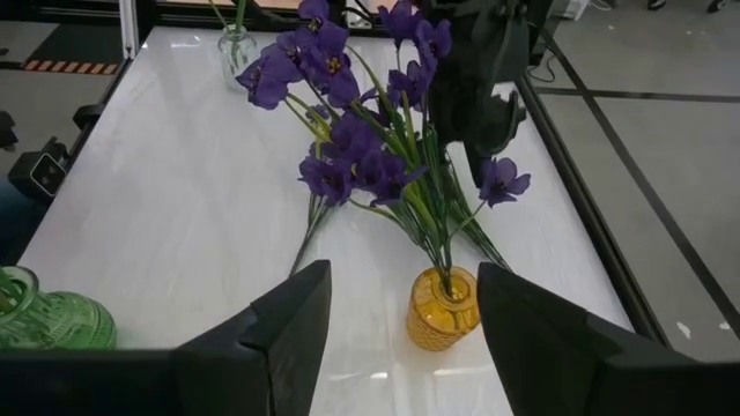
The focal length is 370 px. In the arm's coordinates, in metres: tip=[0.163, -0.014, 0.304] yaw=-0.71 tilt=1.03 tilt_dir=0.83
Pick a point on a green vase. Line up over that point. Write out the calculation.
Green vase: at (46, 312)
Going straight down, the gripper lands: below the picture
Gap right in the picture ≈ -0.271 m
Gap up in the picture ≈ 0.069 m
Picture right, in the arm's axes = (cos(yaw), sin(yaw)) = (cos(-0.71), sin(-0.71)) = (0.758, -0.652)
Picture up, in the arm's axes = (-sin(yaw), cos(yaw)) = (0.652, 0.758)
Move = gap right × picture right + gap up × picture up = -0.271 × (0.758, -0.652) + 0.069 × (0.652, 0.758) = (-0.160, 0.229) m
Target = tip + move = (0.163, -0.014) + (-0.160, 0.229) = (0.003, 0.215) m
Length of the move = √((-0.160)² + 0.229²) = 0.279 m
Lined up already (within 0.02 m)? 0.279 ≥ 0.02, so no
